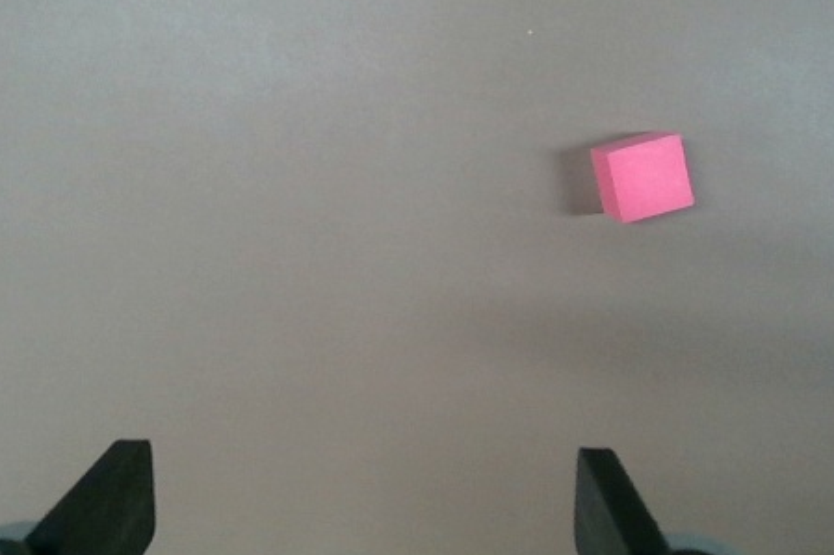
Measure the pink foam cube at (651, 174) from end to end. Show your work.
Physical size ≈ 7.0 cm
Edge pixels: (598, 187), (685, 167)
Size in the image = √((685 − 598)² + (187 − 167)²) = 89 px
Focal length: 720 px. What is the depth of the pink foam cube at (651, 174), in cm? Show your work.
Distance from the camera = focal length × physical size ÷ size in the image = 720 × 7.0 ÷ 89 = 56.6 cm
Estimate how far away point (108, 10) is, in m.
0.625
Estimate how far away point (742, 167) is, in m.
0.627
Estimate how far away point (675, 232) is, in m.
0.637
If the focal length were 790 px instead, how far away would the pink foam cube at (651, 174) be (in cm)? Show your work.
Distance from the camera = focal length × physical size ÷ size in the image = 790 × 7.0 ÷ 89 = 62.1 cm
